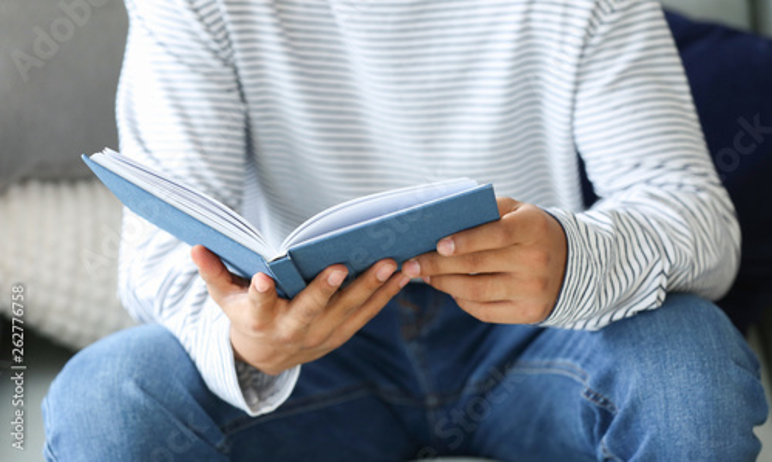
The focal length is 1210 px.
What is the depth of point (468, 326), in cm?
113.7
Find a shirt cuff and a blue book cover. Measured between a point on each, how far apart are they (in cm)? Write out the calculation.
Shirt cuff: at (573, 275), depth ≈ 91.8 cm
Blue book cover: at (311, 240), depth ≈ 80.2 cm
Gap in the image plane ≈ 19.4 cm
Depth gap = 91.8 - 80.2 = 11.6 cm
Total distance = √(gap in the image plane² + depth gap²) = √(19.4² + 11.6²) = 22.6 cm
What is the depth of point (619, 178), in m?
1.07
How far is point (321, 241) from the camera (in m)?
0.80
